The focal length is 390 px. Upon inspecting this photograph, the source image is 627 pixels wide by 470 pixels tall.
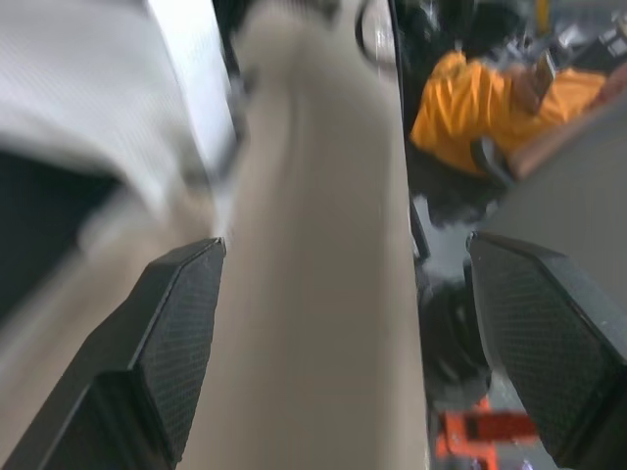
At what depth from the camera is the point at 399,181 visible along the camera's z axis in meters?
0.298

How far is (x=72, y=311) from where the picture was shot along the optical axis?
0.148 metres

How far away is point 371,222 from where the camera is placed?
0.276m

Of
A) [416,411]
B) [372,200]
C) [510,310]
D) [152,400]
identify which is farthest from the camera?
[372,200]

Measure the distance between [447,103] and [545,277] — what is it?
107.6cm

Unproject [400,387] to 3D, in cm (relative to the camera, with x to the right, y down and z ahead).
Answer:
(4.8, 8.6, 21.8)

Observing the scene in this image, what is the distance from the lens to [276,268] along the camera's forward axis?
0.696ft

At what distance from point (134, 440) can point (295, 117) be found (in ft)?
0.829

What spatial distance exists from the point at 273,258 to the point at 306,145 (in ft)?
0.328

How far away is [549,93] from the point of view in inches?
39.21

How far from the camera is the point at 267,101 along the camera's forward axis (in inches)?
10.83

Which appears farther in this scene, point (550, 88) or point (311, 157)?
point (550, 88)

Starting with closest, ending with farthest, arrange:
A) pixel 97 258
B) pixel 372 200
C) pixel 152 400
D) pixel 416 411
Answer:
pixel 152 400 < pixel 97 258 < pixel 416 411 < pixel 372 200

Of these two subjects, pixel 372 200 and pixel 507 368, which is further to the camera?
pixel 372 200

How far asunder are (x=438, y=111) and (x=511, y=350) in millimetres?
1051

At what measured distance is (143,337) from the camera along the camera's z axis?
6.0cm

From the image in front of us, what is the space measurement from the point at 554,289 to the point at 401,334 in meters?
0.171

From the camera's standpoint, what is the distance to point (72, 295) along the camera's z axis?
0.491 ft

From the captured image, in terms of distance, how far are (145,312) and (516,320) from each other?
73 mm

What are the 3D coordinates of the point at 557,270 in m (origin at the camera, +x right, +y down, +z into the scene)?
(0.046, 0.007, 0.072)

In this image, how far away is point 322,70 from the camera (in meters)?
0.334

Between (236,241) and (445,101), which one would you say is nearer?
(236,241)

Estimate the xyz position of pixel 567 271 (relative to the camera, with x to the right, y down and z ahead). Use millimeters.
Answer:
(47, 7, 72)
